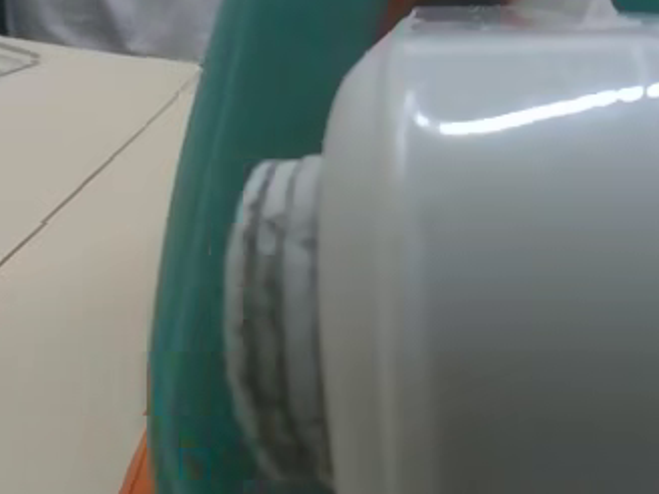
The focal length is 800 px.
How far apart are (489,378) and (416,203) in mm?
13

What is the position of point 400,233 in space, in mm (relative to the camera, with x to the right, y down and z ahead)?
(5, -1, 53)

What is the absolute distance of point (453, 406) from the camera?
0.171 ft

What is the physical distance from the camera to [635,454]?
0.170 feet

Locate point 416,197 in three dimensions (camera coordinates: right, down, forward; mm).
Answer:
(6, -3, 54)

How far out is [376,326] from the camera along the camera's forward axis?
0.053m

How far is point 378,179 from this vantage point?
0.182 ft

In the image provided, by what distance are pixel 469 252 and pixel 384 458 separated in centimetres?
1.5

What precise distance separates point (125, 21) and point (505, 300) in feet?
3.331

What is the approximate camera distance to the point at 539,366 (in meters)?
0.051

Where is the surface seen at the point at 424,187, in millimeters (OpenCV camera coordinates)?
(7, -4, 54)

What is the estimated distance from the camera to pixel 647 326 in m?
0.051

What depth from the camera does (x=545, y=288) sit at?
52 mm

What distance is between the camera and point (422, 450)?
0.053m

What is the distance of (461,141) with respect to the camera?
0.183 feet
